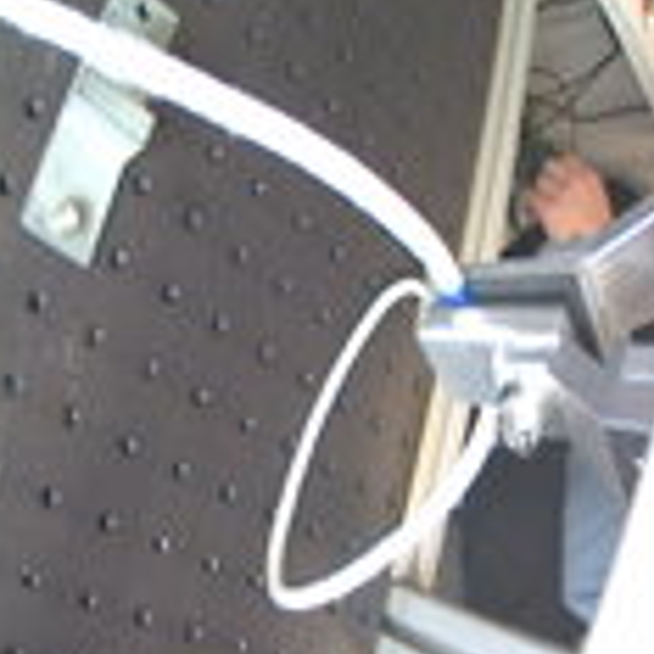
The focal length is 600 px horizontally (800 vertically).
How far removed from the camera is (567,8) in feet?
3.943

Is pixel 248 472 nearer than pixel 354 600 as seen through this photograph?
Yes

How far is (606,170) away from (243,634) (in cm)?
137.3

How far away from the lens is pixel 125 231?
0.225 meters

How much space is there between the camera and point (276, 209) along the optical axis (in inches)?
10.59

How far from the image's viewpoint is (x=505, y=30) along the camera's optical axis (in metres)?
0.403

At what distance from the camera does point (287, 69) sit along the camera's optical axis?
0.913ft

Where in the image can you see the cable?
(304, 461)

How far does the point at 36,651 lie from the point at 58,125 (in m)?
0.152

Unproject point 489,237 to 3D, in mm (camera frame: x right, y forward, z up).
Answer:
(108, 385, 45)

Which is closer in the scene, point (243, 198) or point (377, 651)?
point (243, 198)

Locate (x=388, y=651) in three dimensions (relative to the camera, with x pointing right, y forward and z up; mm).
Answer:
(34, 310, -135)

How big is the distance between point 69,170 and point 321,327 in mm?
129

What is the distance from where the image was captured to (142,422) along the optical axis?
230mm

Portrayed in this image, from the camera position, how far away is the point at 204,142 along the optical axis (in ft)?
0.805

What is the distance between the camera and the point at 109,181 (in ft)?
0.714

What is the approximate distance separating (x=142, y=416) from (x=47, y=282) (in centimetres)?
5.5

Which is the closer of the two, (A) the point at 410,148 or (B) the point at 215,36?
(B) the point at 215,36
